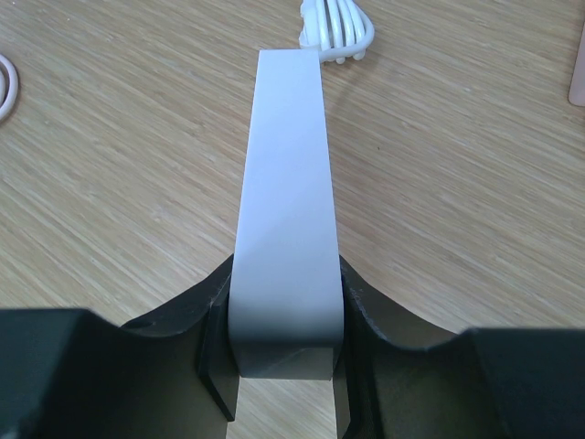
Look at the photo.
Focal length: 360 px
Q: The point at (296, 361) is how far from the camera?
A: 10.0 cm
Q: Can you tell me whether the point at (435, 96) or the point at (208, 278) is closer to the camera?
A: the point at (208, 278)
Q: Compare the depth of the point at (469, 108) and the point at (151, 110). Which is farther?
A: the point at (151, 110)
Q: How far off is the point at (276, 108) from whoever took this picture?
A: 14.8 cm
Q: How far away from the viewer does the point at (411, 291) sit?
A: 27.8 cm
